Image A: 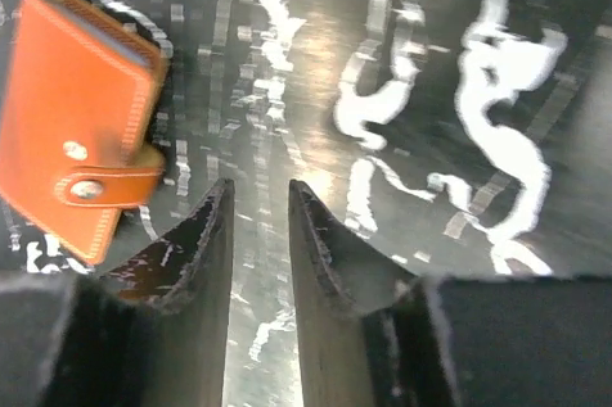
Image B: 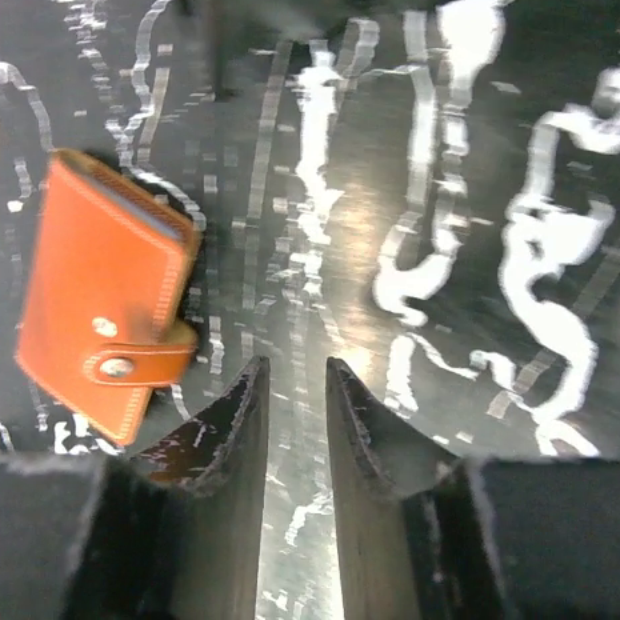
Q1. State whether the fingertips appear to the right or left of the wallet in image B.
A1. Right

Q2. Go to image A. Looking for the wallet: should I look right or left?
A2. Left

